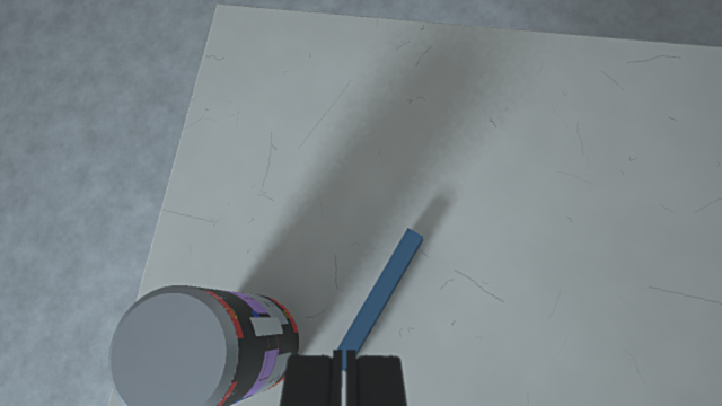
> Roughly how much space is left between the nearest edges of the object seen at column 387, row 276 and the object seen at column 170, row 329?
approximately 2.5 centimetres
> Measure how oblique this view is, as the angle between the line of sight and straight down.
approximately 15°
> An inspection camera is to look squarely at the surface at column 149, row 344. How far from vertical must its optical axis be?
approximately 0°
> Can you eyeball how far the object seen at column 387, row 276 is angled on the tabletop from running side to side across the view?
approximately 59°
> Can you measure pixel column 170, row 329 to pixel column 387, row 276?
approximately 14.5 centimetres
